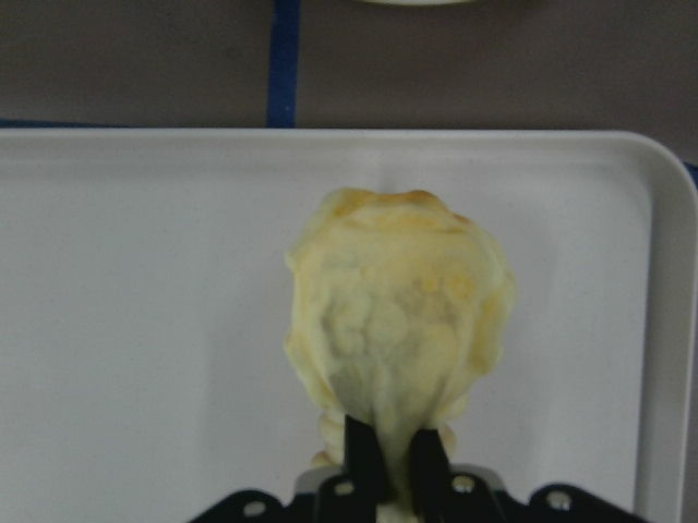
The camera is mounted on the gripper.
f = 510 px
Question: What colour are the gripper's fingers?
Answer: The gripper's fingers are black.

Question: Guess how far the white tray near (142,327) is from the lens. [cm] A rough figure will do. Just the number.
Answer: 18

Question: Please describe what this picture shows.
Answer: A black gripper is holding a soft, pale yellow item with browned edges over a tray that rests on a surface marked with blue strips.

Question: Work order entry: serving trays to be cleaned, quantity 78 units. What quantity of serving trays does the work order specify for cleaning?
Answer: The work order specifies 78 units.

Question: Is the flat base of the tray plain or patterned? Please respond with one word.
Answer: Plain

